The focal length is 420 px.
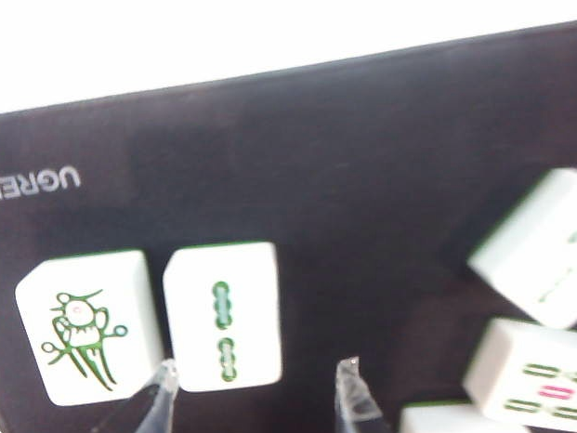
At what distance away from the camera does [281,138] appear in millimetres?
134

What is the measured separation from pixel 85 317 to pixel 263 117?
8.0 centimetres

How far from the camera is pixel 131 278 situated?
0.417ft

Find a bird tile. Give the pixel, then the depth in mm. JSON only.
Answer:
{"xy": [87, 321], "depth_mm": 127}

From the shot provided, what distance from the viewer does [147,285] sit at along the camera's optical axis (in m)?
0.138

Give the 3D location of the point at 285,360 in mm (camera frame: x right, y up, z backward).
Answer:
(-1, -56, -164)

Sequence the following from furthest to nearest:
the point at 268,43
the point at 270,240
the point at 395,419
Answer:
the point at 395,419, the point at 270,240, the point at 268,43

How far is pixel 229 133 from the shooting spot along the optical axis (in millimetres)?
133

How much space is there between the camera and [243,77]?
5.01 inches

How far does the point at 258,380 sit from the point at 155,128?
87 millimetres

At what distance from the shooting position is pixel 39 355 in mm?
130

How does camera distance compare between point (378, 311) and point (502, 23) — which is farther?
point (378, 311)

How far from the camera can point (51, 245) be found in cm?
14.2

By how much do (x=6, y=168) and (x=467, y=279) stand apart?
0.161 m

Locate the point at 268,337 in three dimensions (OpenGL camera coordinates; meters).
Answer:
(-0.006, -0.038, -0.134)

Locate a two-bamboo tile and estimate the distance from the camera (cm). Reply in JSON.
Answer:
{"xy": [223, 312], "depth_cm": 13.0}

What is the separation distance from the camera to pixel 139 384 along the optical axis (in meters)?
0.136

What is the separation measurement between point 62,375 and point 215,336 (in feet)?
0.159
